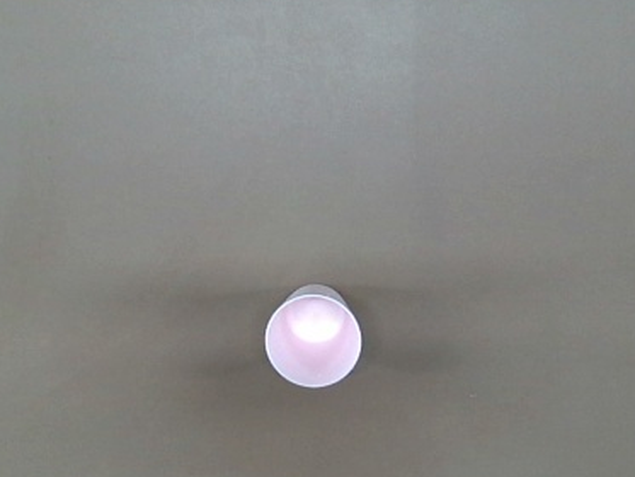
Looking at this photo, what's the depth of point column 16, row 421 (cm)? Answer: 62
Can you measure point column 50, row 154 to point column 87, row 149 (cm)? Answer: 3
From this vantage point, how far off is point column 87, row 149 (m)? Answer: 0.58
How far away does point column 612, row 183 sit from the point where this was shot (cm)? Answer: 58
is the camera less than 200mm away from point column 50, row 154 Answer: No
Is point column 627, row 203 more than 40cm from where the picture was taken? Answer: Yes
